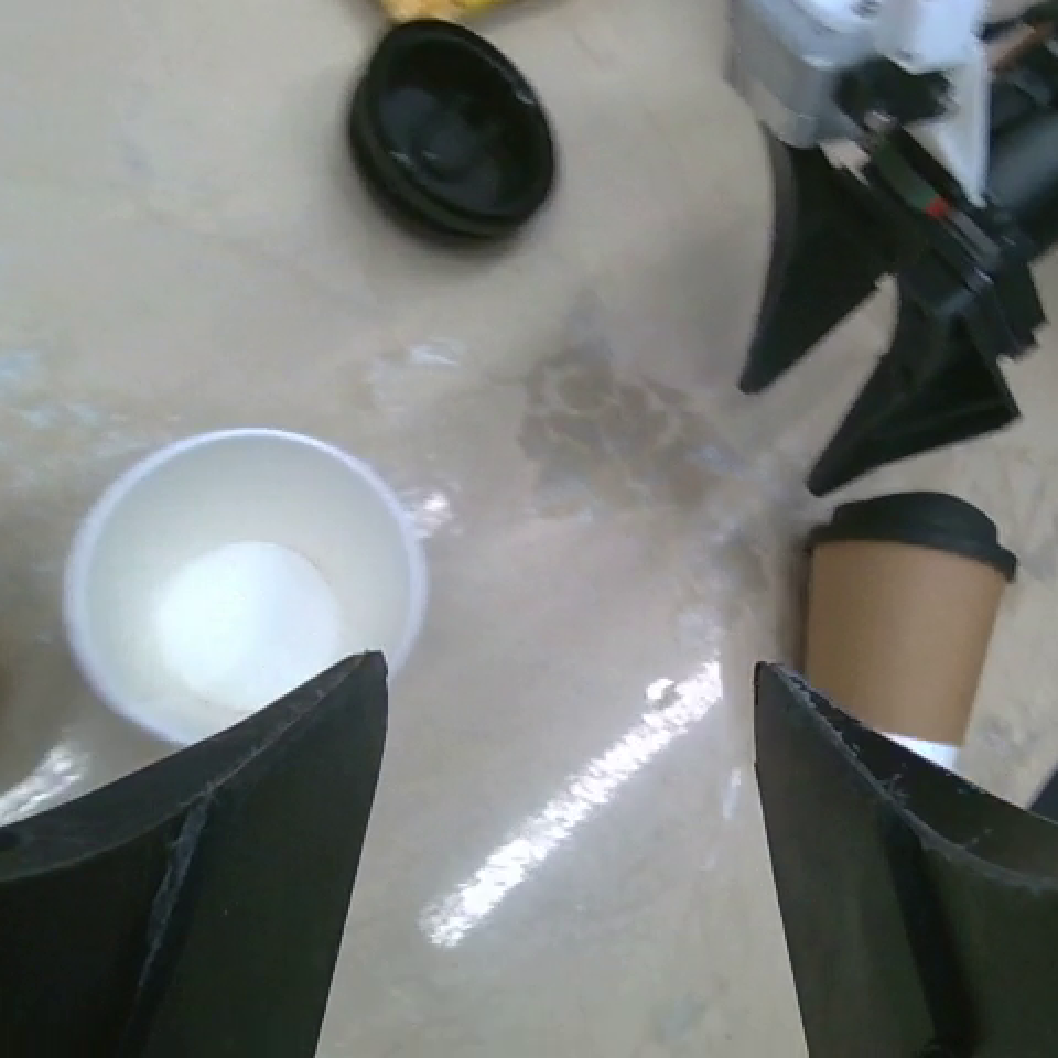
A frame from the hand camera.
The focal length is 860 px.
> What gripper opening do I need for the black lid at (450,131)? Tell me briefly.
Something like 8.6 cm.
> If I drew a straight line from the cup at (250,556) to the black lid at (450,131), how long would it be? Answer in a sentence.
It's about 19.8 cm.
